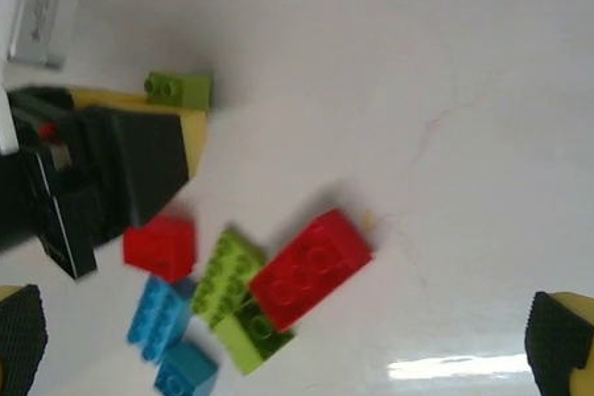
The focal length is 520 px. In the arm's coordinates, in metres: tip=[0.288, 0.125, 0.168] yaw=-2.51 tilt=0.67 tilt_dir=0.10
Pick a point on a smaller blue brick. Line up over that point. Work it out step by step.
Smaller blue brick: at (163, 316)
Spot straight below the gripper: (491, 164)
Error right in the picture ~ -0.188 m
Error up in the picture ~ -0.121 m
Picture right, in the arm's axes = (cos(yaw), sin(yaw)) = (cos(-2.51), sin(-2.51)) = (-0.807, -0.590)
Picture up, in the arm's axes = (-sin(yaw), cos(yaw)) = (0.590, -0.807)
Move = error right * picture right + error up * picture up = -0.188 * (-0.807, -0.590) + (-0.121) * (0.590, -0.807) = (0.080, 0.209) m
Goal = tip + move = (0.288, 0.125) + (0.080, 0.209) = (0.368, 0.334) m
Length of the move = sqrt(0.080**2 + 0.209**2) = 0.224 m
Already lined up (within 0.02 m)? 0.224 >= 0.02, so no
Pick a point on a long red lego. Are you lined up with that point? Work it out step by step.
Long red lego: at (329, 252)
Spot straight below the gripper: (491, 164)
Error right in the picture ~ -0.067 m
Error up in the picture ~ -0.049 m
Picture right, in the arm's axes = (cos(yaw), sin(yaw)) = (cos(-2.51), sin(-2.51)) = (-0.807, -0.590)
Picture up, in the arm's axes = (-sin(yaw), cos(yaw)) = (0.590, -0.807)
Move = error right * picture right + error up * picture up = -0.067 * (-0.807, -0.590) + (-0.049) * (0.590, -0.807) = (0.025, 0.079) m
Goal = tip + move = (0.288, 0.125) + (0.025, 0.079) = (0.313, 0.204) m
Length of the move = sqrt(0.025**2 + 0.079**2) = 0.083 m
Lined up (within 0.02 m)? 0.083 >= 0.02, so no
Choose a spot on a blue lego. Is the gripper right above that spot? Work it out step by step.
Blue lego: at (185, 378)
Spot straight below the gripper: (491, 164)
Error right in the picture ~ -0.171 m
Error up in the picture ~ -0.159 m
Picture right, in the arm's axes = (cos(yaw), sin(yaw)) = (cos(-2.51), sin(-2.51)) = (-0.807, -0.590)
Picture up, in the arm's axes = (-sin(yaw), cos(yaw)) = (0.590, -0.807)
Move = error right * picture right + error up * picture up = -0.171 * (-0.807, -0.590) + (-0.159) * (0.590, -0.807) = (0.044, 0.229) m
Goal = tip + move = (0.288, 0.125) + (0.044, 0.229) = (0.332, 0.354) m
Length of the move = sqrt(0.044**2 + 0.229**2) = 0.233 m
Lined up (within 0.02 m)? 0.233 >= 0.02, so no
